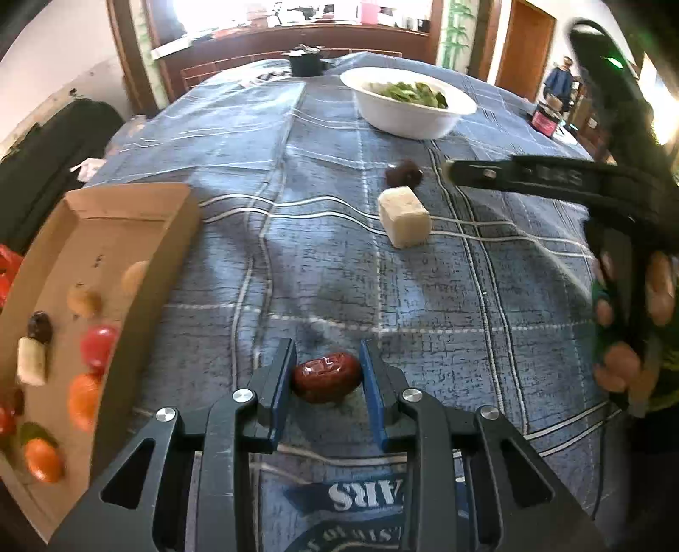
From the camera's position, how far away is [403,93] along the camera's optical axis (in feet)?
0.77

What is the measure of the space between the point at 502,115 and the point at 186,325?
1.798ft

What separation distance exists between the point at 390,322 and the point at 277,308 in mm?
62

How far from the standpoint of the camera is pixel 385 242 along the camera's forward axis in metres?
0.17

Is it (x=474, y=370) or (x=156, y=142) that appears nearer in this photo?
(x=474, y=370)

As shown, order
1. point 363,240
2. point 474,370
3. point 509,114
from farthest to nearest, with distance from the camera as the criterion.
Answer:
point 509,114 > point 363,240 > point 474,370

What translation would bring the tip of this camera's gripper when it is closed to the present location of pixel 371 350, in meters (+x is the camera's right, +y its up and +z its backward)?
(0.019, 0.005, 0.026)

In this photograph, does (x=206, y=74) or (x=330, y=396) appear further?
(x=206, y=74)

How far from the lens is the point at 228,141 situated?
0.24 m

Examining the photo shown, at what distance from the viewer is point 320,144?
0.744ft

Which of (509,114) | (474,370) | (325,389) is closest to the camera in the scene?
(325,389)

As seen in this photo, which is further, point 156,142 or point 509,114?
point 509,114

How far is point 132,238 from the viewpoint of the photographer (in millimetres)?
173

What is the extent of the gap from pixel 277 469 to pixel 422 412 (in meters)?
0.08

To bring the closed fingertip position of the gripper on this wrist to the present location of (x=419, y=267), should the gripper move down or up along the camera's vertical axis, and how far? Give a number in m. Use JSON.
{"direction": "up", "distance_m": 0.042}

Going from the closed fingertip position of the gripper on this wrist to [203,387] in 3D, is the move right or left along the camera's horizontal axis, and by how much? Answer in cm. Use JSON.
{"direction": "left", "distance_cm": 6.6}

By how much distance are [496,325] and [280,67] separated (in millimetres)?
548

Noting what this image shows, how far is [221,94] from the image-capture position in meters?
0.34

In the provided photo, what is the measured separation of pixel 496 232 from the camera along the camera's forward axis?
0.17 meters

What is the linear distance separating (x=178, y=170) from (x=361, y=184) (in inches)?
7.19

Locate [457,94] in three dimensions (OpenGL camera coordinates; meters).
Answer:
(0.157, 0.222, -0.229)

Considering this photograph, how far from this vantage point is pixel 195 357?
0.421ft

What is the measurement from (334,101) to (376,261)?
10.54 inches

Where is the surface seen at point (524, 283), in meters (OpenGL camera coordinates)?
(0.142, -0.004, -0.150)

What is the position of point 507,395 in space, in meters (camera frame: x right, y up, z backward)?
(0.104, -0.067, -0.113)

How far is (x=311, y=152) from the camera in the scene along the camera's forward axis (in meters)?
0.22

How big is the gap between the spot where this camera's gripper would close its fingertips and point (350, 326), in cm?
1.7
